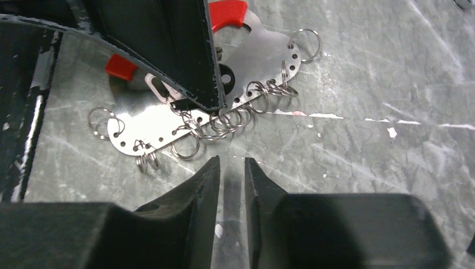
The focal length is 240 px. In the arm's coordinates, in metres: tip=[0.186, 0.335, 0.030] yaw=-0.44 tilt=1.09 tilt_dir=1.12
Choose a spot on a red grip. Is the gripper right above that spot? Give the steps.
Red grip: pixel (228, 10)
Spot straight below the gripper: (233, 166)
Error right in the picture: about -0.005 m
Error up in the picture: about 0.120 m
Picture right, in the arm's axes = (cos(yaw), sin(yaw)) = (cos(-0.44), sin(-0.44)) = (0.905, -0.426)
Picture up, in the arm's axes = (-sin(yaw), cos(yaw)) = (0.426, 0.905)
Move = error right * picture right + error up * picture up = -0.005 * (0.905, -0.426) + 0.120 * (0.426, 0.905) = (0.047, 0.111) m
Goal = tip + move = (0.186, 0.335) + (0.047, 0.111) = (0.233, 0.446) m
Distance to move = sqrt(0.047^2 + 0.111^2) = 0.121 m
Lined up (within 0.02 m)? 0.121 >= 0.02, so no
